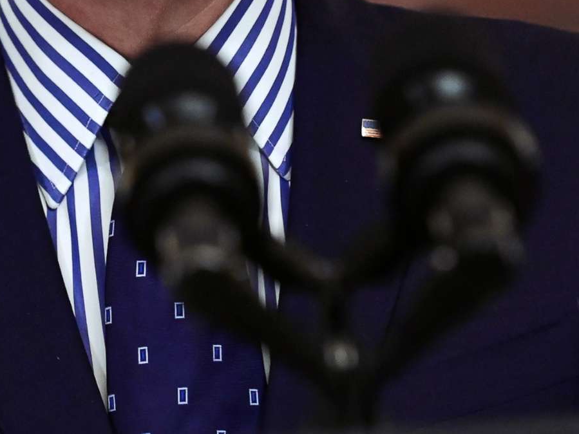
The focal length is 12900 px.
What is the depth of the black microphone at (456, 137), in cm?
519.7
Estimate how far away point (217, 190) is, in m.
5.201
